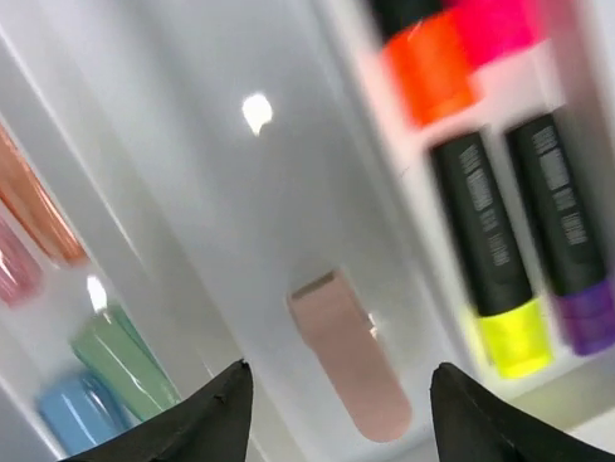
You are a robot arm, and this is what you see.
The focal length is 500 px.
Q1. Compared with the pale pink stub, which side edge of the frame is the yellow-ended marker at (491, 248) closer to, left or right?
A1. right

Q2. After turning the picture upside down, would the pale pink stub end up nearer the bottom edge than the purple-ended marker at (565, 223)?
A2. no

Q3. Seen from behind a backlit sign showing this photo, does the pale pink stub appear to the right or left of the purple-ended marker at (565, 223)?
A3. right

Q4. If you spun the picture half a turn, which of the yellow-ended marker at (491, 248) or the pale pink stub would sit lower in the frame?
A4. the yellow-ended marker

